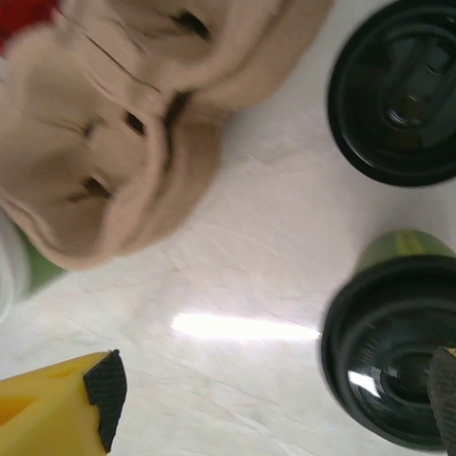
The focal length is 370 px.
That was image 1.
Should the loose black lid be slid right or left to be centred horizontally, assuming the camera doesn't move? left
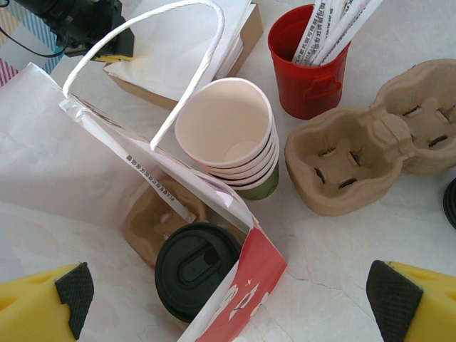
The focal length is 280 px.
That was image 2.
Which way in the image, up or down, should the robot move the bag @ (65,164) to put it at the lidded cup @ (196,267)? down
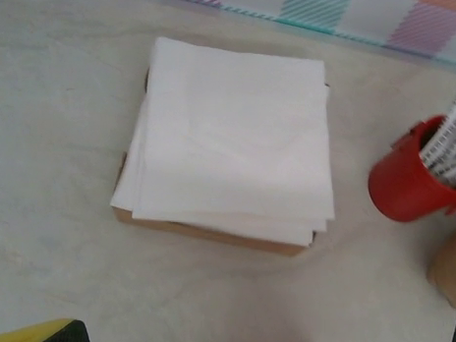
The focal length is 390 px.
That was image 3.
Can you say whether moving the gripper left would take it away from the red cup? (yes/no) yes
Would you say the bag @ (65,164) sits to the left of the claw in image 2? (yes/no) yes
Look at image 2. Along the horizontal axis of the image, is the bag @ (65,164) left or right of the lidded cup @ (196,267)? left
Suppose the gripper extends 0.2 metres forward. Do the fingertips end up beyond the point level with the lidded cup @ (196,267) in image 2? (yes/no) yes
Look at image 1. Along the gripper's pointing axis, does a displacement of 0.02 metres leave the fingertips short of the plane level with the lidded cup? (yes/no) yes
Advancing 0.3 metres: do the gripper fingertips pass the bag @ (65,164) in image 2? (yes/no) yes
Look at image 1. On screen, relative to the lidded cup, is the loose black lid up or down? up
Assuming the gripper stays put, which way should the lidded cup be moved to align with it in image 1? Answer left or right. left
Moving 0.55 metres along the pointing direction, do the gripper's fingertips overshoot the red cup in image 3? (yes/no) yes
